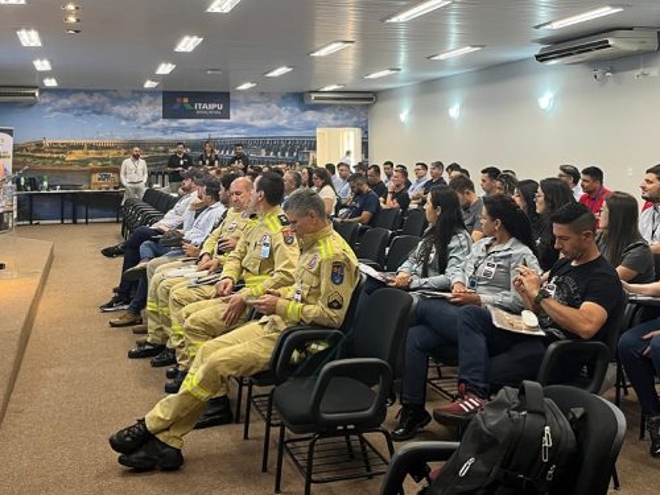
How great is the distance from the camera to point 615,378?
4221mm

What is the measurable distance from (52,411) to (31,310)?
2.19 m

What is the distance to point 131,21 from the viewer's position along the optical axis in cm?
870

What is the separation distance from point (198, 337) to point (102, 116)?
15.0m

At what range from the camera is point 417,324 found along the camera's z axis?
160 inches

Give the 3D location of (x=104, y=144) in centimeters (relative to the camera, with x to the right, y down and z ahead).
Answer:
(-515, -236, 1809)

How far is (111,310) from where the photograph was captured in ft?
23.5

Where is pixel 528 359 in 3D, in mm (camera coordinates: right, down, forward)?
(862, 487, 3445)

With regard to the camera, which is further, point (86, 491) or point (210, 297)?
point (210, 297)

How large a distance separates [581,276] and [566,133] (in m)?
8.61

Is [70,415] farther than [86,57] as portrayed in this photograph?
No

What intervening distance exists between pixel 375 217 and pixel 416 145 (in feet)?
26.0

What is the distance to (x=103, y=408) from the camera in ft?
14.5

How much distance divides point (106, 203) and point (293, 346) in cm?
1535

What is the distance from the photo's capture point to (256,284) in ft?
14.9

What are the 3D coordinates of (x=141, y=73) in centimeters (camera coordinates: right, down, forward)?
(-346, -320, 1455)

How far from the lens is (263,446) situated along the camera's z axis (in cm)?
378

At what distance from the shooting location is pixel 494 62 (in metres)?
12.8

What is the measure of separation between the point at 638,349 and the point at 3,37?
8.73 m

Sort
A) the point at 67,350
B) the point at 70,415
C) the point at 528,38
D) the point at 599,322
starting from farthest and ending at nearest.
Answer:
1. the point at 528,38
2. the point at 67,350
3. the point at 70,415
4. the point at 599,322

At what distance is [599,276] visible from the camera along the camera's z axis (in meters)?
3.28

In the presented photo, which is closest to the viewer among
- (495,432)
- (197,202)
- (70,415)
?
(495,432)

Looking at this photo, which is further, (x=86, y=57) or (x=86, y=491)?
(x=86, y=57)
